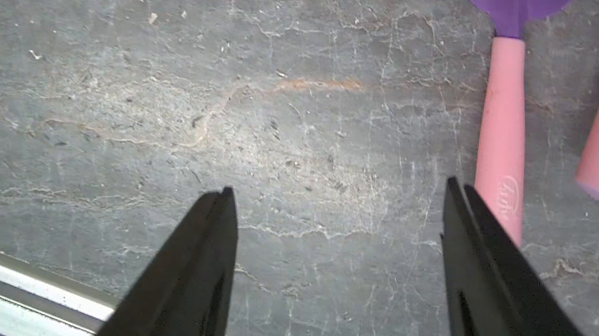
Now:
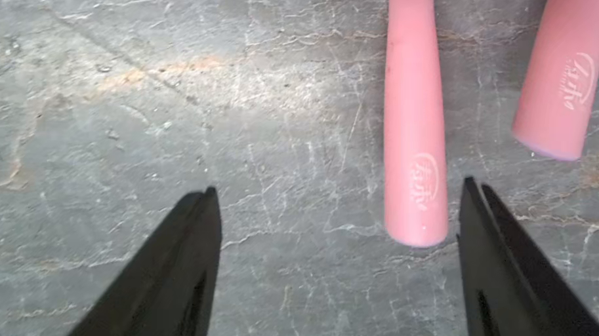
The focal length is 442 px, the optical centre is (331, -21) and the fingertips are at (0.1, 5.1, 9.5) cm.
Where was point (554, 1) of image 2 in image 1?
out of view
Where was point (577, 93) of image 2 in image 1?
out of view
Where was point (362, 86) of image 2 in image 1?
[459, 126]
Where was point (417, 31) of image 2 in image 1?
[511, 86]
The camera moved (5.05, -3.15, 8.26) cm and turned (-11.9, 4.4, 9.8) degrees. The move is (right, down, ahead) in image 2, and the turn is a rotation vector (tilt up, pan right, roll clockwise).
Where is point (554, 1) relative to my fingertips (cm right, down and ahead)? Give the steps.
Same point in image 1: out of view, so can't triangulate
Depth by eye ≈ 17.6 cm
Right of the camera = (x − centre x) × depth / focal length = (554 − 331) × 17.6 / 442 = 8.9 cm
Down from the camera = (y − centre y) × depth / focal length = (1 − (-21)) × 17.6 / 442 = 0.9 cm
Offset = (right, down, depth) − fingertips = (8.9, 0.9, 17.6) − (0.1, 5.1, 9.5) = (8.8, -4.2, 8.1) cm
Between the fingers? no
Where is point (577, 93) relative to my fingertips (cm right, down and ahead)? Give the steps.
Same point in image 1: out of view, so can't triangulate
Depth by eye ≈ 16.5 cm
Right of the camera ≈ 9.2 cm
Down from the camera ≈ 4.0 cm
Offset = (right, down, depth) − fingertips = (9.2, 4.0, 16.5) − (0.1, 5.1, 9.5) = (9.1, -1.1, 7.0) cm
Between the fingers? no
